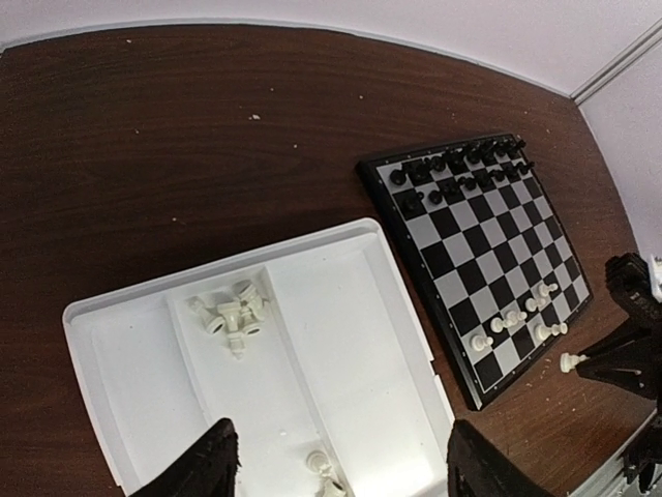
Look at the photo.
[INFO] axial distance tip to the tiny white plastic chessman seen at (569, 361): 13.5cm
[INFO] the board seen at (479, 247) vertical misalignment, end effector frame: 5.3cm down
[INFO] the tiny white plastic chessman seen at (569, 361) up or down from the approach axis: down
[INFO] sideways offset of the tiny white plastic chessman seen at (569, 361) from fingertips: 20.1cm to the right
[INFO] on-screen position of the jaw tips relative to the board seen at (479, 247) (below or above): below
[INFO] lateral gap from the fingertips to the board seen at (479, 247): 14.9cm to the right
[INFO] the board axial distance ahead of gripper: 27.6cm
